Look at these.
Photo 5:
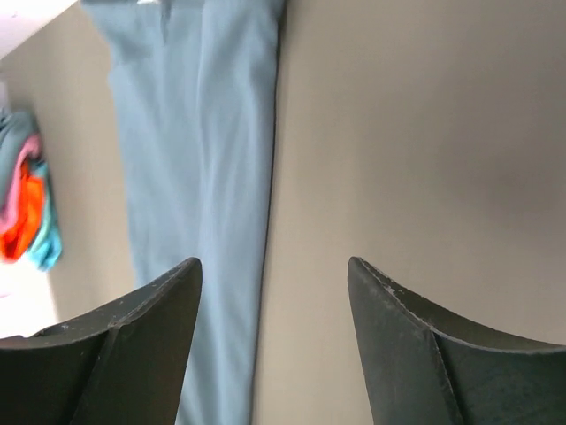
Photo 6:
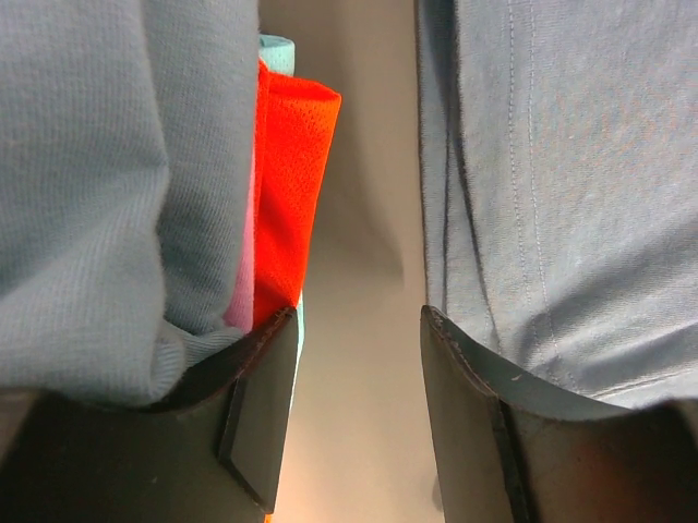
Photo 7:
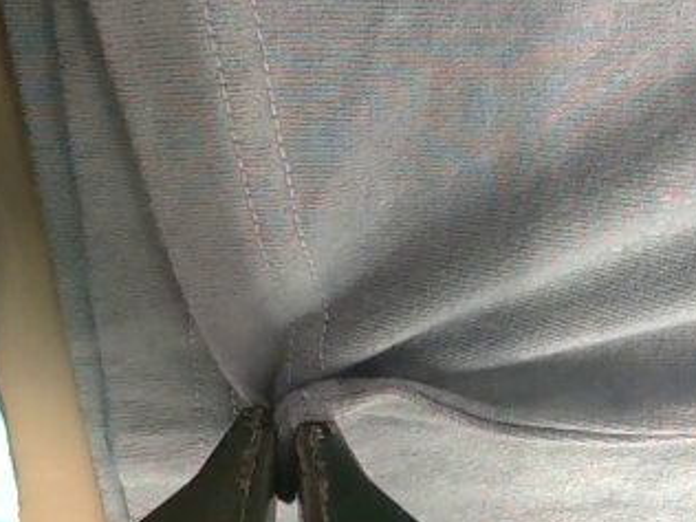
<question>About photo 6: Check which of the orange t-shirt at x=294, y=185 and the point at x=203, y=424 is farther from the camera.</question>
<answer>The orange t-shirt at x=294, y=185</answer>
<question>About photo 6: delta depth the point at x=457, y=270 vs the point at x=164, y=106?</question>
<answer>78 millimeters</answer>
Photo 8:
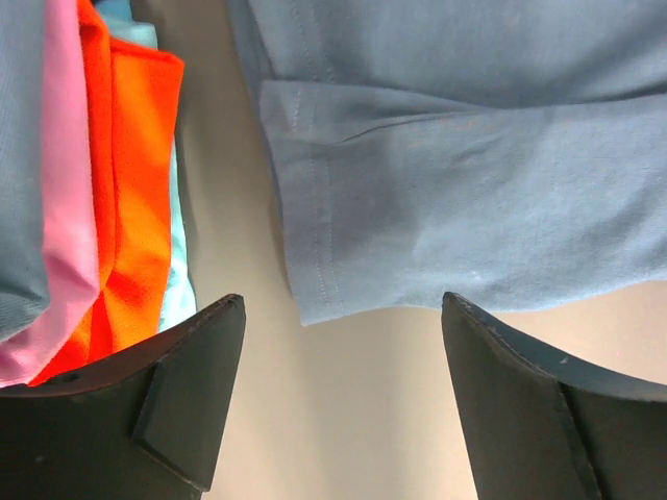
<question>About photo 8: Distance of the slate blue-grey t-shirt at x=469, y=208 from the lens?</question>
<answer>176 millimeters</answer>
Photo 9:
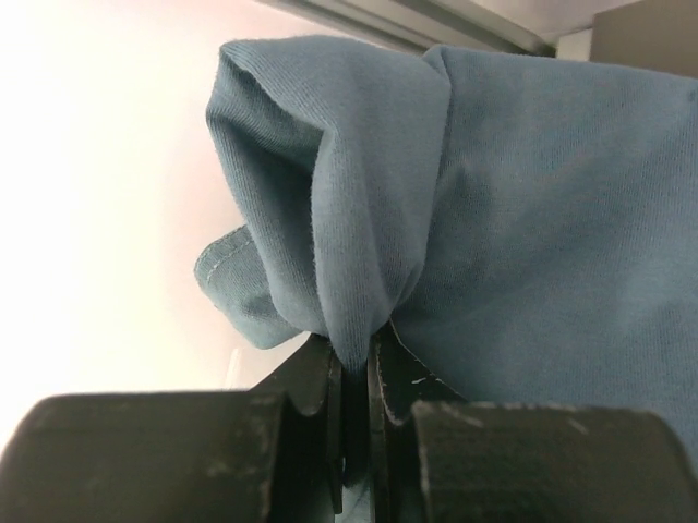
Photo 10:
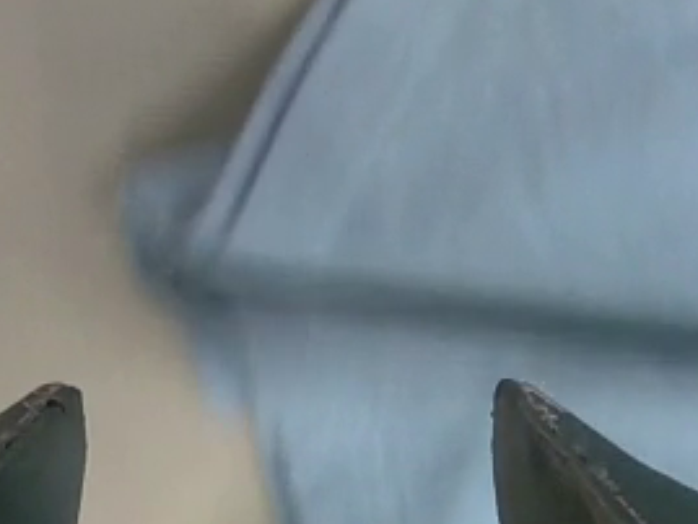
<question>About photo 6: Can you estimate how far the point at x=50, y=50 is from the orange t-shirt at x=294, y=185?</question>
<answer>62 millimeters</answer>
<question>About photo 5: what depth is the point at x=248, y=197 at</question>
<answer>266 millimeters</answer>
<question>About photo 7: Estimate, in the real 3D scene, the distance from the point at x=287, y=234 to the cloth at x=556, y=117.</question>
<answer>40 millimeters</answer>
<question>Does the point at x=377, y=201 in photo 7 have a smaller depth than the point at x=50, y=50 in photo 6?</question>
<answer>No</answer>
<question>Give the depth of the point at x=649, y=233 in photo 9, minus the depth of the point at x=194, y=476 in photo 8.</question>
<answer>58 millimeters</answer>
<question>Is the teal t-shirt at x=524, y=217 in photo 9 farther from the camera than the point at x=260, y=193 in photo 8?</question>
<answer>No</answer>
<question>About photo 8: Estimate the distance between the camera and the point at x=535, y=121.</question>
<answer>155 millimeters</answer>
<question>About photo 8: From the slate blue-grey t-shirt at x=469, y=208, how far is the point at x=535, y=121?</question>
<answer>42 millimeters</answer>
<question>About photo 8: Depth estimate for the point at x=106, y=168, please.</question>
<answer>139 millimeters</answer>
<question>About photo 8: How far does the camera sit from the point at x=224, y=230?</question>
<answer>198 millimeters</answer>
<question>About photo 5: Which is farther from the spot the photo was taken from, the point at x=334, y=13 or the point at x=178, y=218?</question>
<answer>The point at x=178, y=218</answer>
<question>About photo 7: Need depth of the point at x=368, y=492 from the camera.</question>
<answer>102 millimeters</answer>
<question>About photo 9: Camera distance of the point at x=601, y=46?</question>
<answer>241 millimeters</answer>
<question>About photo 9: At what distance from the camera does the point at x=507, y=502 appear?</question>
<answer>29 millimeters</answer>
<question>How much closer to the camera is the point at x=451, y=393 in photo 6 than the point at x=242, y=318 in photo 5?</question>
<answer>203 millimeters</answer>
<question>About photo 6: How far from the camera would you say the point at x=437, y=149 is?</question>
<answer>134 millimeters</answer>
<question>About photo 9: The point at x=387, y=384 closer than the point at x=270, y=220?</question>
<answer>Yes</answer>
